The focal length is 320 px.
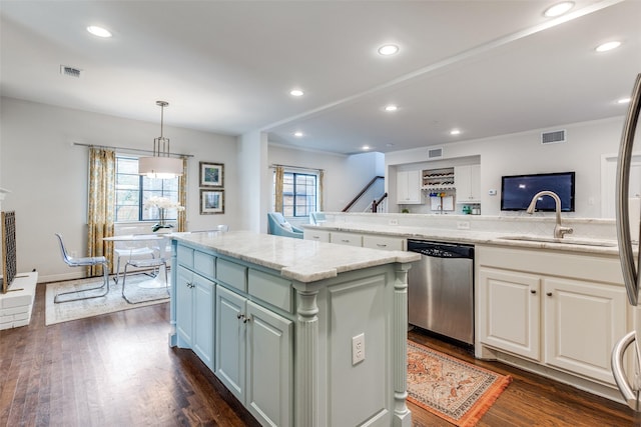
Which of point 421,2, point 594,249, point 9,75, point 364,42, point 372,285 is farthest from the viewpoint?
point 9,75

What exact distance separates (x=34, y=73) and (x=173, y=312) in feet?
10.7

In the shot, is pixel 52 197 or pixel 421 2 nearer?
pixel 421 2

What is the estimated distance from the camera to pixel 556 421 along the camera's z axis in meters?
1.74

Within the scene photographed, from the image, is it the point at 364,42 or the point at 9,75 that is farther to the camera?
the point at 9,75

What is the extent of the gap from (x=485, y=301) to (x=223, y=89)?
3.69 meters

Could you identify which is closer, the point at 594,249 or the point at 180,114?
the point at 594,249

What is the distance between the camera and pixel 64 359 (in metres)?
2.44

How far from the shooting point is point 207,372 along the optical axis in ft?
7.38

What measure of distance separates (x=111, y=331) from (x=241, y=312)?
214 cm

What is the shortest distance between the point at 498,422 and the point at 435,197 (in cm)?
684

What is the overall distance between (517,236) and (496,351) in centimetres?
96

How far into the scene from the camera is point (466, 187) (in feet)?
24.0

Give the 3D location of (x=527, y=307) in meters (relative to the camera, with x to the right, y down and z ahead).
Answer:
(1.42, 0.65, 2.18)

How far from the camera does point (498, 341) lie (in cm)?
233

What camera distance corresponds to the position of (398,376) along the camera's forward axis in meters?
1.64

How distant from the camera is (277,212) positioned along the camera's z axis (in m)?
7.32

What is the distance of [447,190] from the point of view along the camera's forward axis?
7891mm

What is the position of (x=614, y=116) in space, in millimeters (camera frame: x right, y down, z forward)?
(4773, -1577, 5156)

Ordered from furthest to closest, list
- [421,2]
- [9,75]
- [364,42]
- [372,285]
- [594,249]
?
[9,75] → [364,42] → [421,2] → [594,249] → [372,285]

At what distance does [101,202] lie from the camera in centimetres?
510

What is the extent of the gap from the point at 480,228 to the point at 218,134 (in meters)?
5.28

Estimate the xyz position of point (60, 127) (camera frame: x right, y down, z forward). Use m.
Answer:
(-3.95, -1.31, 4.83)
